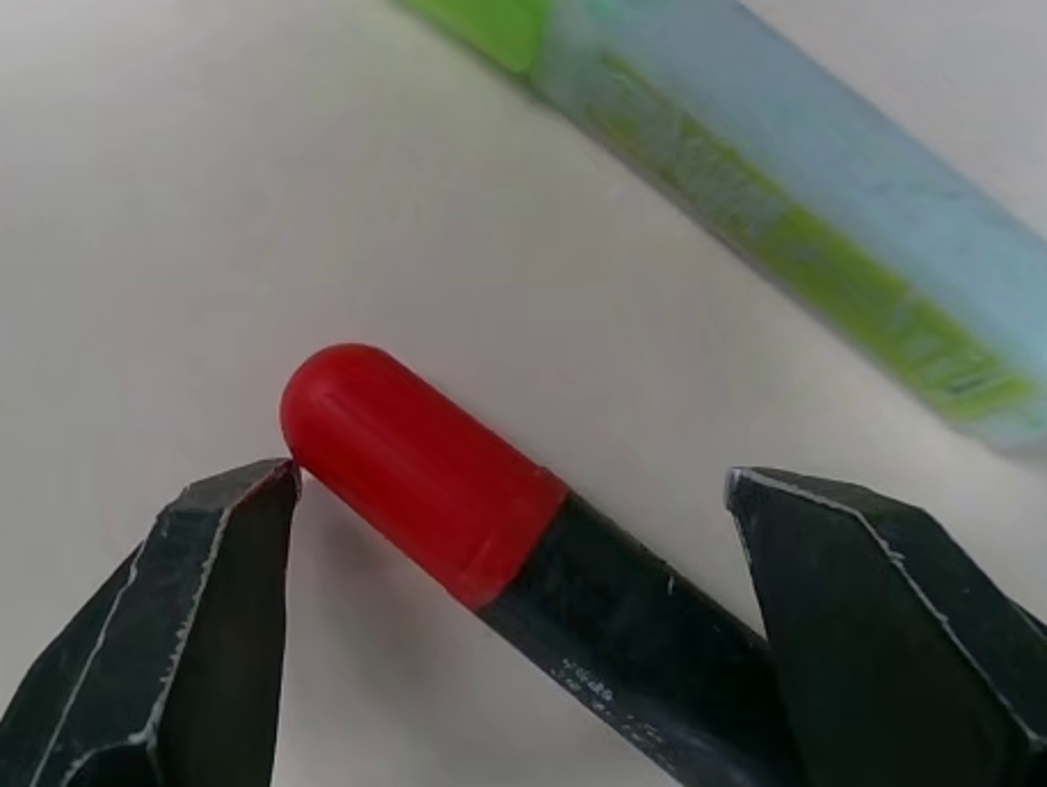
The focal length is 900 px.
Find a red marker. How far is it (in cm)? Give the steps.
Position in the image: (513, 545)
Opposite edges: (546, 669), (643, 548)
Apparent size = √((643 - 546)² + (669 - 548)²) = 155 px
Actual size ≈ 1.7 cm
Depth = focal length × actual size / apparent size = 900 × 1.7 / 155 = 9.9 cm
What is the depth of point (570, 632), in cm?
9.9
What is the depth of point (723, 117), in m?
0.11
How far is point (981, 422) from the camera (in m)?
0.12
